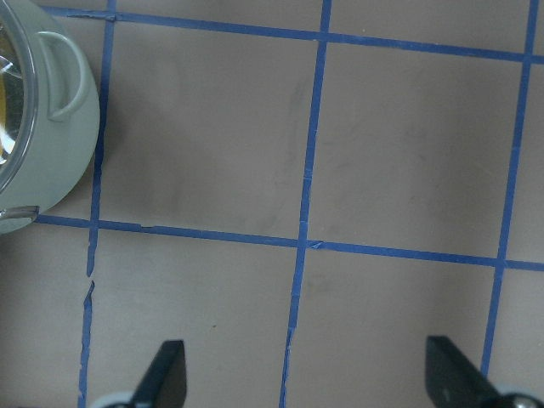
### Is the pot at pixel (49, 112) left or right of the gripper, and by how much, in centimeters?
20.2 left

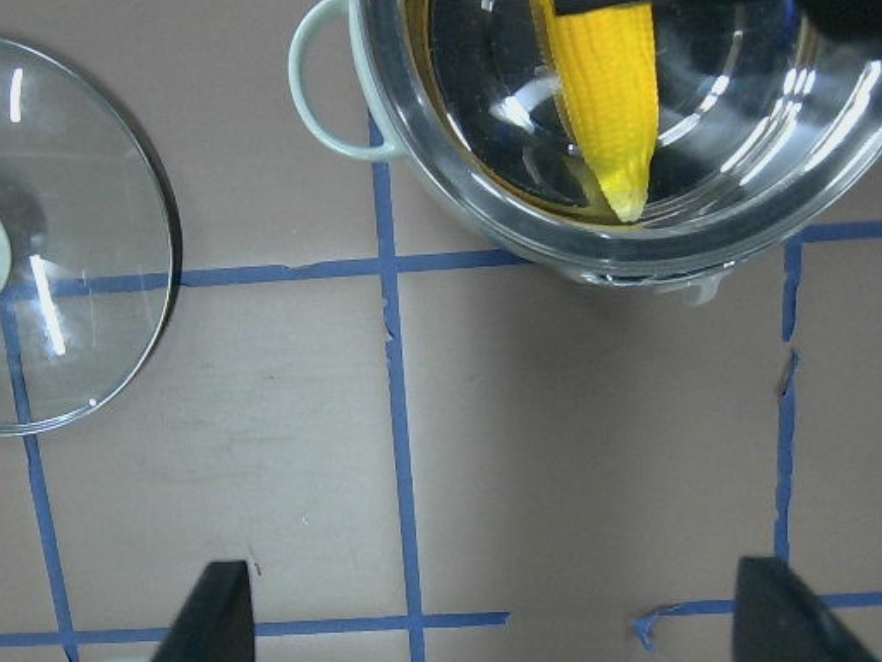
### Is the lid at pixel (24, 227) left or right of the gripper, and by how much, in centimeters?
26.7 left

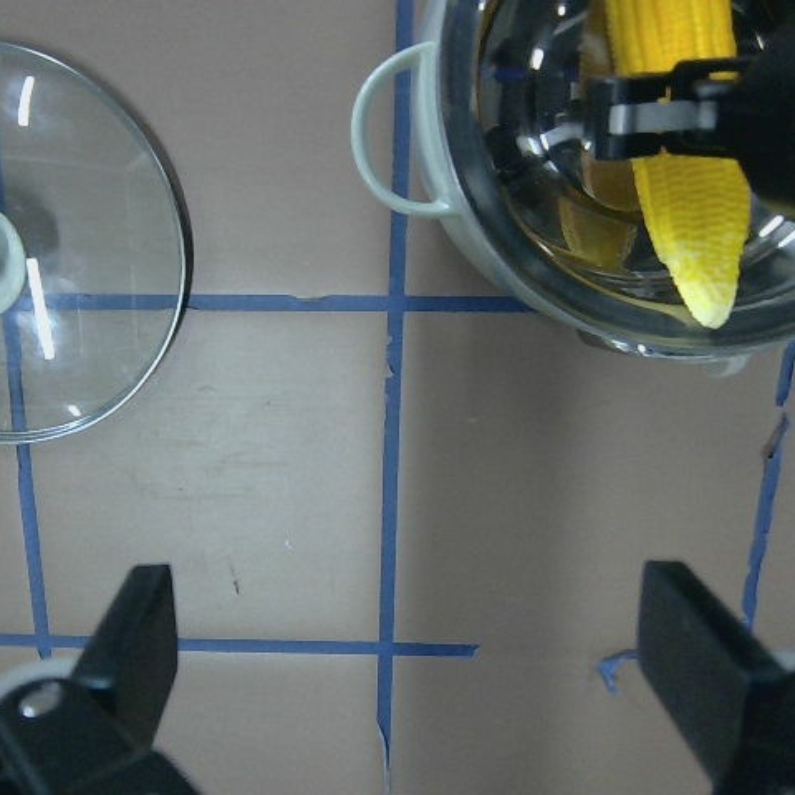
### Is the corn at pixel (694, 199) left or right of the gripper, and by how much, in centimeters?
12.0 right

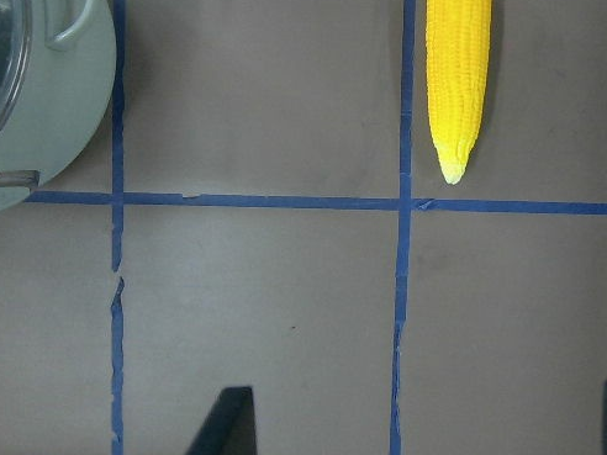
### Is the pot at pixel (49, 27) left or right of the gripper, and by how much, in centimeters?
22.2 left

